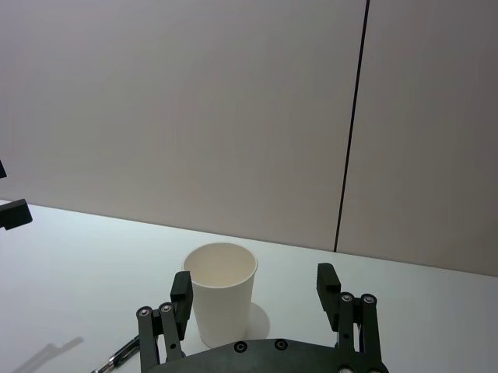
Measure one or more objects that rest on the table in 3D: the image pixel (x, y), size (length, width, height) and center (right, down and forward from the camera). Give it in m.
1. white paper cup: [222, 274]; [0.081, 0.077, 0.120]; [-0.033, 0.145, 0.390] m

